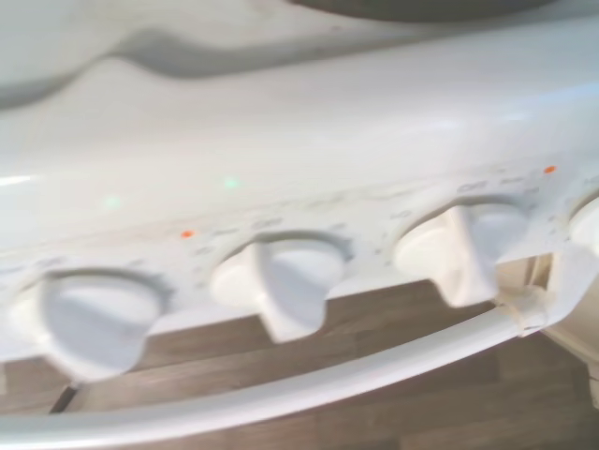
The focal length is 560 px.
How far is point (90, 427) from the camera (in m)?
0.286
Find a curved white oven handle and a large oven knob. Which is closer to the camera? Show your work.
Curved white oven handle: pixel (81, 430), depth ≈ 28.5 cm
Large oven knob: pixel (282, 280), depth ≈ 18.9 cm
Compare the depths: 18.9 < 28.5
Answer: large oven knob
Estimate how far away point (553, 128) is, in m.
0.170
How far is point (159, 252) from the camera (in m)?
0.188
